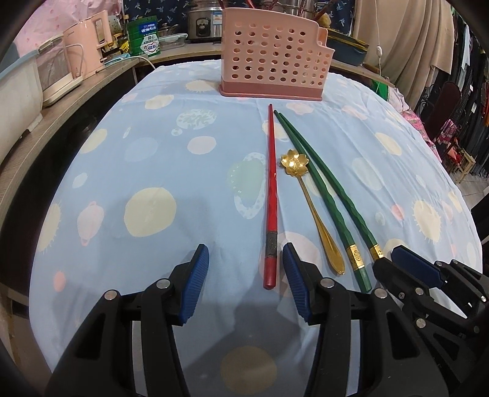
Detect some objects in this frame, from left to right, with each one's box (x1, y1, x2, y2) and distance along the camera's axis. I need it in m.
1. pink plastic basket: [219, 8, 334, 101]; 0.211 m
2. red chopstick: [263, 104, 278, 290]; 0.115 m
3. green chopstick: [274, 111, 372, 293]; 0.110 m
4. gold flower spoon: [281, 150, 345, 275]; 0.169 m

